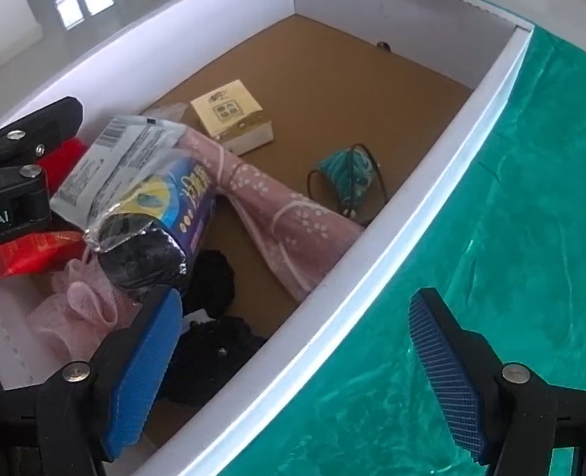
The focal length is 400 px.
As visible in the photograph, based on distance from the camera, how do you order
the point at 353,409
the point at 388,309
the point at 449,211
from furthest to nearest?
the point at 449,211
the point at 388,309
the point at 353,409

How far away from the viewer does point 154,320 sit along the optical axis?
99 millimetres

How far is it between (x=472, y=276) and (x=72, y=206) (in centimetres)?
29.4

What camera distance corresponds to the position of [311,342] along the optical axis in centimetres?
16.9

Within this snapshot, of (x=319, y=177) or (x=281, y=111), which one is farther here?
(x=281, y=111)

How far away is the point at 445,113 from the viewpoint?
354 mm

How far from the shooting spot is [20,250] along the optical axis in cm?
21.6

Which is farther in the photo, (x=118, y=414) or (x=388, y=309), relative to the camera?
(x=388, y=309)

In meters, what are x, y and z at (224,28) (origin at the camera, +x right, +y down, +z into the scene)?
(-0.077, -0.229, 0.390)

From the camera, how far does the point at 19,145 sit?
12.2cm

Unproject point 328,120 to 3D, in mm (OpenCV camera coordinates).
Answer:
(33, -108, 358)

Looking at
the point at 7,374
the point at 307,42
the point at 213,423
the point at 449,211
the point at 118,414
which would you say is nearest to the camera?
the point at 118,414

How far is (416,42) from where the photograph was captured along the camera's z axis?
0.37 meters

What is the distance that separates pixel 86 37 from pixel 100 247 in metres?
1.86

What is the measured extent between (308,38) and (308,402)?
38.4 cm

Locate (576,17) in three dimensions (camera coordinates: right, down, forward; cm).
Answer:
(144.3, -104.9, 138.3)

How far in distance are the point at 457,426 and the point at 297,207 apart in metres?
0.19

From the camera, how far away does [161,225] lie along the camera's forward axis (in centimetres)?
21.5

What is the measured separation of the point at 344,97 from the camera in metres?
0.37

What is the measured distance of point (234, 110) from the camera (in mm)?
331

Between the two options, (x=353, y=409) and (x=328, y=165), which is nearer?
(x=353, y=409)

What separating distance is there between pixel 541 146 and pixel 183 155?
335mm

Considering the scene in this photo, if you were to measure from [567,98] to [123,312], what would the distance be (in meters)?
0.49
